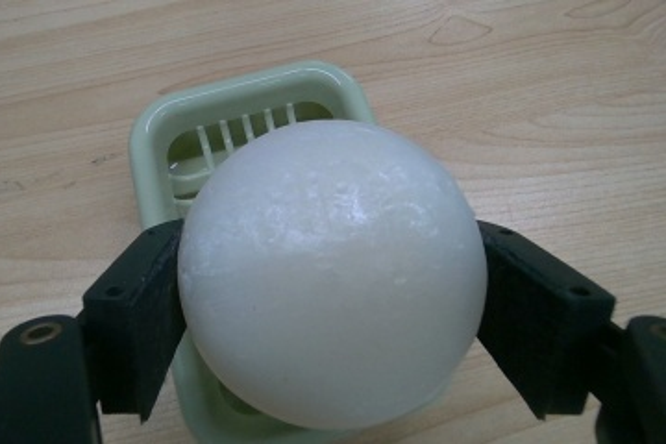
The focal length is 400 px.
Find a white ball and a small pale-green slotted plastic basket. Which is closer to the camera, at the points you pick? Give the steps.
White ball: pixel (332, 269), depth ≈ 6.9 cm
Small pale-green slotted plastic basket: pixel (204, 121), depth ≈ 14.7 cm
Comparison: 6.9 < 14.7
Closer to the camera: white ball
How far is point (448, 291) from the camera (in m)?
0.073
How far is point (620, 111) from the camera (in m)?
0.176
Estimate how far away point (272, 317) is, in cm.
7.0
